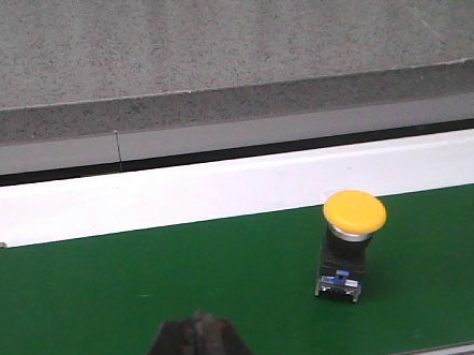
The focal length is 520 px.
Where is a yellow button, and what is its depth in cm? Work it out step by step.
Position in the image: (354, 211)
Endpoints: (324, 212), (385, 212)
Size in pixels = 385 - 324 = 61 px
Physical size ≈ 3.7 cm
Depth = focal length * physical size / size in pixels = 520 * 3.7 / 61 = 31.5 cm
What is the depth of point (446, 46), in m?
0.585
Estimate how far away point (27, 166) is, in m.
0.582
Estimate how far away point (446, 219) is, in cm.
42.8
